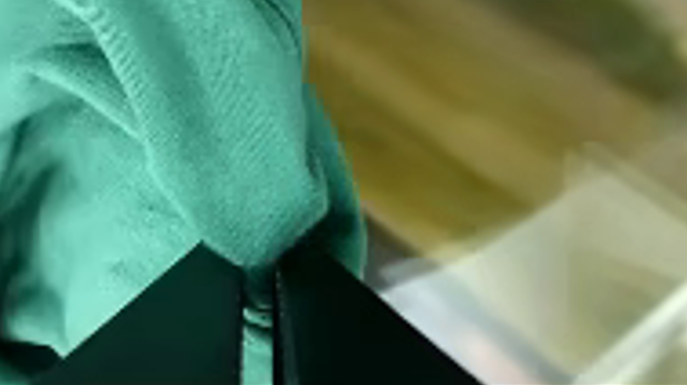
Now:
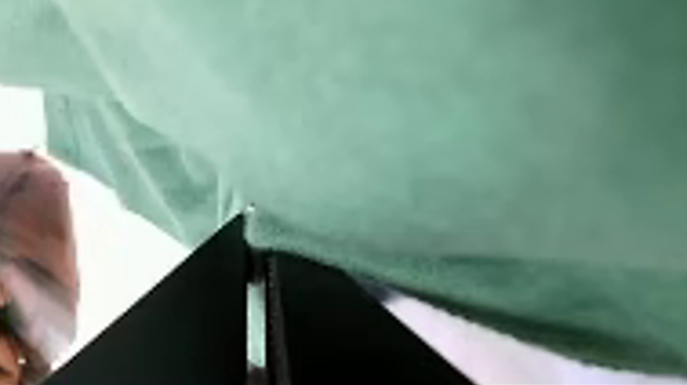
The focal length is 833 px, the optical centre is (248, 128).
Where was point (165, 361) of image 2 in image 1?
on the gripper
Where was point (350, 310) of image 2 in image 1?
on the gripper
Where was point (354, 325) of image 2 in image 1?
on the gripper
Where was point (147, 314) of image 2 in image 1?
on the gripper
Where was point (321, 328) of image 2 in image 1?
on the gripper
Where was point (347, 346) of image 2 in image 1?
on the gripper
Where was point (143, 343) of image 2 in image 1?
on the gripper
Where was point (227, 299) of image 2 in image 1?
on the gripper
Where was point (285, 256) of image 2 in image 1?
on the gripper
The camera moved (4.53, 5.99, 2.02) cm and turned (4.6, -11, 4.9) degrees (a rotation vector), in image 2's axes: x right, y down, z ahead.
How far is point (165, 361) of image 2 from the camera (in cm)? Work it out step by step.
Match in image 1: it moves with the camera, so can't triangulate
Depth: about 10.6 cm
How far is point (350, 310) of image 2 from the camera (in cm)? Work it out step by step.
Match in image 1: it moves with the camera, so can't triangulate
Depth: about 12.2 cm
